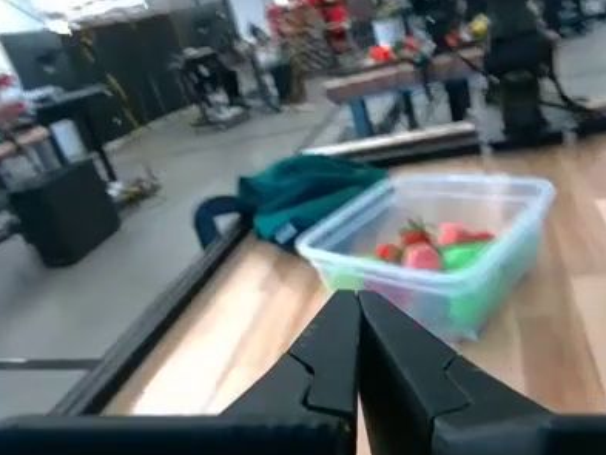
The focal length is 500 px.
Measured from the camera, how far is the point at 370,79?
1.665 m

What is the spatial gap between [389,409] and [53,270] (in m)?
3.633

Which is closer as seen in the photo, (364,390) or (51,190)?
(364,390)

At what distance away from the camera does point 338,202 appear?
0.573 meters

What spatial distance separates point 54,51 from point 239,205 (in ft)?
12.034

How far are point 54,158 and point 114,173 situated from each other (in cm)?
60.2

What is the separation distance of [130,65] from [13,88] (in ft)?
4.967

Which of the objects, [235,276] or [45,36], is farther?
[45,36]

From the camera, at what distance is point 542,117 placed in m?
0.673

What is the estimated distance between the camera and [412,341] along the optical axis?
7.9 cm

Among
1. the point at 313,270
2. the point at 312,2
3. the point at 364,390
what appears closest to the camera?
the point at 364,390

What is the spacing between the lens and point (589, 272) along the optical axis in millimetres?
392

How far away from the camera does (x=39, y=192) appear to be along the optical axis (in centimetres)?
311.9

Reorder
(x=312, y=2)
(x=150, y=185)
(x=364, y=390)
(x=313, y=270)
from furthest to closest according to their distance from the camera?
(x=312, y=2)
(x=150, y=185)
(x=313, y=270)
(x=364, y=390)

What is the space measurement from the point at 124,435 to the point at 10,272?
402.9 centimetres

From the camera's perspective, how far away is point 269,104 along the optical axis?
532.3cm

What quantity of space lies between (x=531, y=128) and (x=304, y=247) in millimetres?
428

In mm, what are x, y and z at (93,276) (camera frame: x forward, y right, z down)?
(2999, -1246, 294)

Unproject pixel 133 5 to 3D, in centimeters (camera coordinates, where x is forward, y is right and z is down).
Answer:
(492.8, -166.0, -217.4)

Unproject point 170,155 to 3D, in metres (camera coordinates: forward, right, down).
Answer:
(4.862, -1.277, -0.698)

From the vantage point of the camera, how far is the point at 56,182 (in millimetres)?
3208

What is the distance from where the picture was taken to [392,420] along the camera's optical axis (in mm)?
75

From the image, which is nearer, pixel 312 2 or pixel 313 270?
pixel 313 270
